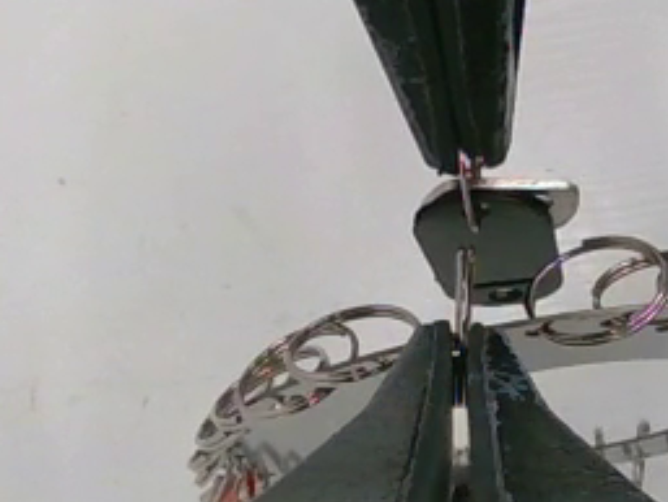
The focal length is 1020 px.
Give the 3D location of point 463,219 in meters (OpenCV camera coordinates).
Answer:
(0.020, -0.005, 0.155)

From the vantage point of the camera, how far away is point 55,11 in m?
0.442

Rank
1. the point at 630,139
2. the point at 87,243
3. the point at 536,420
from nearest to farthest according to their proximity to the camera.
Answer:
the point at 536,420 → the point at 630,139 → the point at 87,243

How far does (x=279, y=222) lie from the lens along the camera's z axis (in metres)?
0.379

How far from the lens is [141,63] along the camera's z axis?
42.0cm

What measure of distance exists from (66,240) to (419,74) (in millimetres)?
297

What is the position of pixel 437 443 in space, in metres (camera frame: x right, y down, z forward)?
(0.011, 0.020, 0.105)

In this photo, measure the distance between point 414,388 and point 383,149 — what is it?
26.6 cm

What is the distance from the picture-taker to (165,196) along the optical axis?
1.298 ft

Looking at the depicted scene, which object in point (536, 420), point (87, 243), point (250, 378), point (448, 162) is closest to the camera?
point (536, 420)

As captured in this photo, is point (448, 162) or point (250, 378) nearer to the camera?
point (448, 162)

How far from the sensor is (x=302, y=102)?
39.4 cm

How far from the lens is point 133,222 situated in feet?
1.298

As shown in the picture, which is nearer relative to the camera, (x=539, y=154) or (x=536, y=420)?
(x=536, y=420)

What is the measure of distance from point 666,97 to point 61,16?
0.821 ft

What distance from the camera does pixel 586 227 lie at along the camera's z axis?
34.8 centimetres

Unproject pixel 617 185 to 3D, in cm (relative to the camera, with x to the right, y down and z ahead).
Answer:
(10.0, -2.3, 35.0)

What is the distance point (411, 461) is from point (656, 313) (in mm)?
77

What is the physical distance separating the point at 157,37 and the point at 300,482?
355mm

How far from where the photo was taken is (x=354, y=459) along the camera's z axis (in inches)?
3.80

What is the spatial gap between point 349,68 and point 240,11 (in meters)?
0.056

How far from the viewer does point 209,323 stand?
372 millimetres
